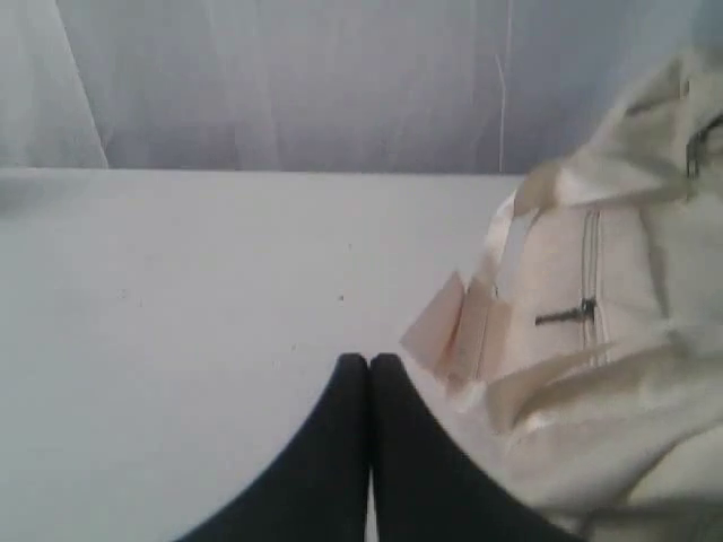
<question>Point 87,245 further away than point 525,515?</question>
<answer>yes</answer>
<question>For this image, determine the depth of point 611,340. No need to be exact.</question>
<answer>27 cm</answer>
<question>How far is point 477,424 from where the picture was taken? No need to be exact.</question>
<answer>34 cm</answer>
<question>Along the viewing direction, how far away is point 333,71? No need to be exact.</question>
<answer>72 cm</answer>
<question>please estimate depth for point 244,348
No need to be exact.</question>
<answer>41 cm</answer>
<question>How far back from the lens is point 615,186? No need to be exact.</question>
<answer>41 cm</answer>
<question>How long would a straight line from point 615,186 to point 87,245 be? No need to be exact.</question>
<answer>49 cm</answer>
